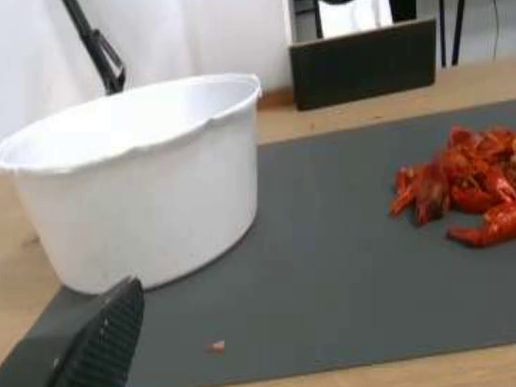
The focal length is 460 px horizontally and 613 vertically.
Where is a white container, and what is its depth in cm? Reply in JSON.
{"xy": [139, 173], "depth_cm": 34.0}
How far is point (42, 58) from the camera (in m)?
0.843
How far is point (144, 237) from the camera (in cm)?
36.0
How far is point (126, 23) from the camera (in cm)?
82.3
